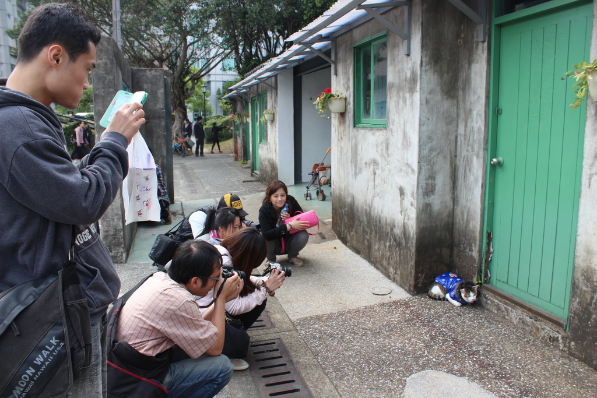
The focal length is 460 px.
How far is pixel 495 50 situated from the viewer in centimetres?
380

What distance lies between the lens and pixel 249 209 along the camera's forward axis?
8.80 meters

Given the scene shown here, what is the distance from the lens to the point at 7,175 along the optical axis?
4.30 ft

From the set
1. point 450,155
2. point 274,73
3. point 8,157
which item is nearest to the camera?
point 8,157

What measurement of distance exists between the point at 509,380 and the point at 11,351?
2.91m

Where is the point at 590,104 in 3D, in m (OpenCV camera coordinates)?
(1.88, -0.61, 2.94)

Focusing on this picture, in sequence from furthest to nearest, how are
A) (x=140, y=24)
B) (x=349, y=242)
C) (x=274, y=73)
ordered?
(x=140, y=24)
(x=274, y=73)
(x=349, y=242)

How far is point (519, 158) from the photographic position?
145 inches

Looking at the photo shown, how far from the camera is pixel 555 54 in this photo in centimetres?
329

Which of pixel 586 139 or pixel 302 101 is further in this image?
pixel 302 101

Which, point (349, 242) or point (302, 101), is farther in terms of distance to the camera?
point (302, 101)

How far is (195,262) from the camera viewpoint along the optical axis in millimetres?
2451

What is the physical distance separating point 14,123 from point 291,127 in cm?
988

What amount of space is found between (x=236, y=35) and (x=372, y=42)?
1531cm

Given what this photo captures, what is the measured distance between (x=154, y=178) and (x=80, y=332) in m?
5.04

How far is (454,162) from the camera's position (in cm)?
437

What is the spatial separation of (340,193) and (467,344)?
9.97 feet

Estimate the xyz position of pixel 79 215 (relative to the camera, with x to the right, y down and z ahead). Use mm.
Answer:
(-658, 49, 1376)

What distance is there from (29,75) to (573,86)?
286cm

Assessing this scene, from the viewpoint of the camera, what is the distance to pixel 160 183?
7.68 m

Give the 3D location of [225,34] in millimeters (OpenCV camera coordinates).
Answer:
(-3098, -6960, 19391)

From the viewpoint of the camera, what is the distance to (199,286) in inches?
99.4

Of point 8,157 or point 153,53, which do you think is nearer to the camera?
point 8,157
